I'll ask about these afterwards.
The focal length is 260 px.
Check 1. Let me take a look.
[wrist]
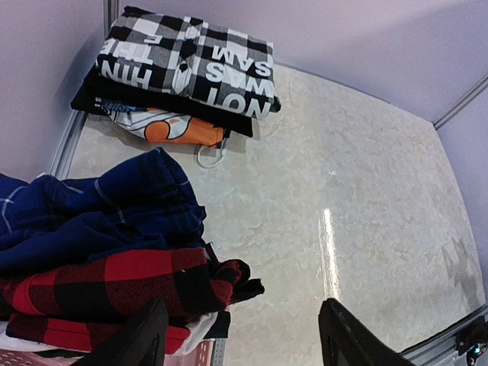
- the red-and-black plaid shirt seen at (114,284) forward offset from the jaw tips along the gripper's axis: 2 cm.
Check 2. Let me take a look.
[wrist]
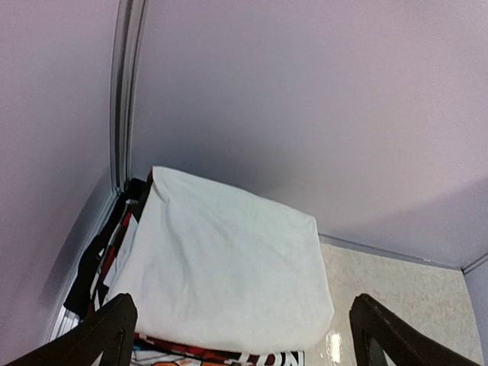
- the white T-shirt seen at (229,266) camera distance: 28 cm.
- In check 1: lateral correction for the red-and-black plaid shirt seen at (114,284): Left.
